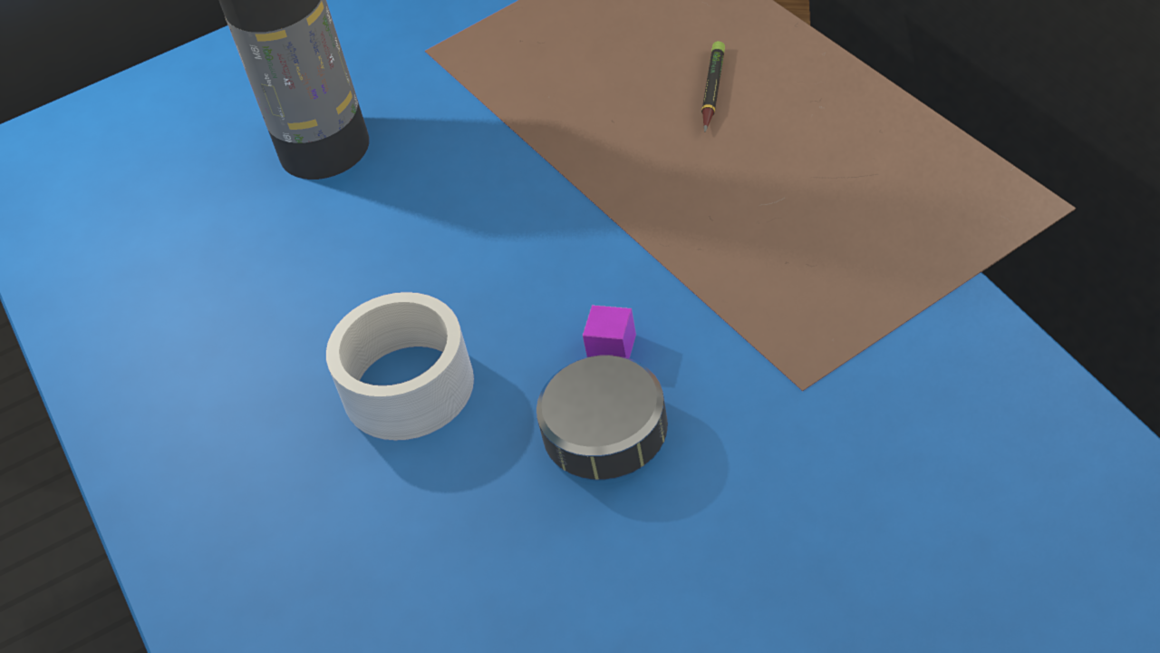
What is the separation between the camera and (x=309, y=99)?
4.108 ft

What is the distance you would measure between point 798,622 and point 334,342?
37.3cm

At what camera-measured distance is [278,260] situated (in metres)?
1.25

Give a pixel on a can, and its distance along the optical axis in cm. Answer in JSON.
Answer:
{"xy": [602, 417], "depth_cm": 106.2}

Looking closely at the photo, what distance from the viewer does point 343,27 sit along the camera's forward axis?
1.44 meters

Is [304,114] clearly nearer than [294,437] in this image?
No

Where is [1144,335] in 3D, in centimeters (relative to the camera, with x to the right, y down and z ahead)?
(52.9, 0.8, 152.2)

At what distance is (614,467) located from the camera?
1.06m

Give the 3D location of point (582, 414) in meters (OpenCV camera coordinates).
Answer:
(0.001, 0.057, 1.067)

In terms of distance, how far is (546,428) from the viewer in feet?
3.49

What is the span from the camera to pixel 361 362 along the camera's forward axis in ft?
3.80

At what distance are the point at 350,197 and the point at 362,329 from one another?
184 millimetres

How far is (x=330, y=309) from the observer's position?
121.2 cm

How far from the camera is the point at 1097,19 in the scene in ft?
4.48

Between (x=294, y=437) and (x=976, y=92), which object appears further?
(x=976, y=92)

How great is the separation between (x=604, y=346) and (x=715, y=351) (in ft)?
0.25

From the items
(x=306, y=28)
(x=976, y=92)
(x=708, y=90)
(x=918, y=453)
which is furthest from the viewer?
(x=976, y=92)

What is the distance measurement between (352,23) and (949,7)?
57.3cm
